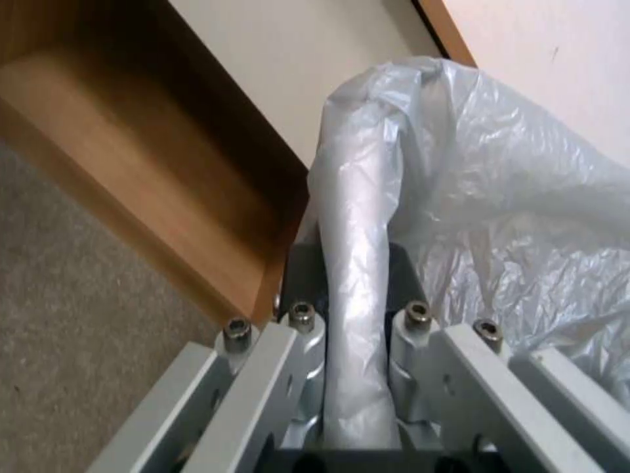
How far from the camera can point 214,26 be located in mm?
266

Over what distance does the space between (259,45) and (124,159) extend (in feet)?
0.821

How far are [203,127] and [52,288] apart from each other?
27.7 centimetres

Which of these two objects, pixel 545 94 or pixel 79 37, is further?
pixel 545 94

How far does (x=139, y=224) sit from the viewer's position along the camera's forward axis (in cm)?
40.0

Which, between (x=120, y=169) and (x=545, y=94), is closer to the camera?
(x=120, y=169)

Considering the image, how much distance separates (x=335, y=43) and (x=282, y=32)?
4.4cm

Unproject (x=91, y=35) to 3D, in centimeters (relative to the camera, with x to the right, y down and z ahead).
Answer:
(-31.6, -21.3, 44.3)

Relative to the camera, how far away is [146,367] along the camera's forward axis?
0.400 metres

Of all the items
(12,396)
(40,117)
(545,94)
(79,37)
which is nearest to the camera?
(12,396)

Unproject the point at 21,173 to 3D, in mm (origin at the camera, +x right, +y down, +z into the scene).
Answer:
(-353, -57, 377)

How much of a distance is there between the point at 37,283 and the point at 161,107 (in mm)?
243

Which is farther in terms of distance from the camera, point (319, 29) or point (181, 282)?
point (181, 282)

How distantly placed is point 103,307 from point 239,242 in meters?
0.190

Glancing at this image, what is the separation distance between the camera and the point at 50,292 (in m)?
0.356

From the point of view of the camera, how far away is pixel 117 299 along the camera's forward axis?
403 millimetres

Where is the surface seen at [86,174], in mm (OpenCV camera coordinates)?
(-271, -56, 374)

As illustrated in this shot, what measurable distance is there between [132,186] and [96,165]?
4.3 centimetres

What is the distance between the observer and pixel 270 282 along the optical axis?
0.473 m

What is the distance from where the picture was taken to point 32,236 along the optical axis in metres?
0.363

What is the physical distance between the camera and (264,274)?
504 millimetres

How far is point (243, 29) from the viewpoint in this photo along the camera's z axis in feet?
0.864

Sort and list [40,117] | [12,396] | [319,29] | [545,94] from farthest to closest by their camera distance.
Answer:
[545,94] > [40,117] > [12,396] > [319,29]
